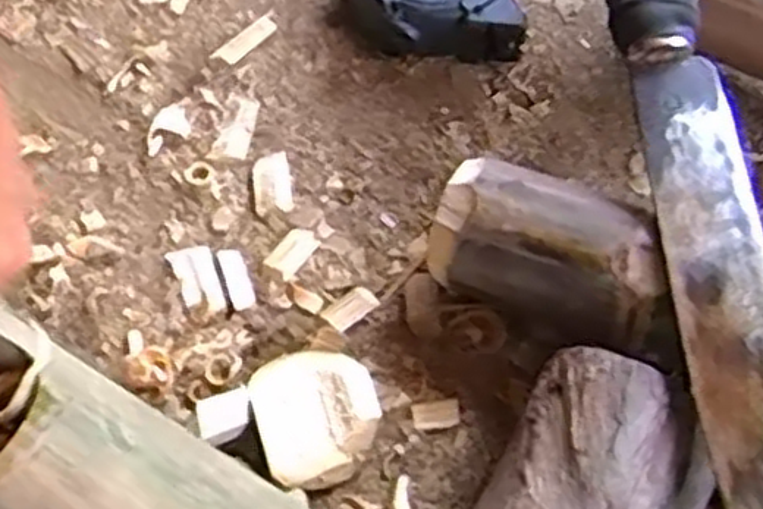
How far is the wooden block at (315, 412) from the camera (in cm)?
38.6
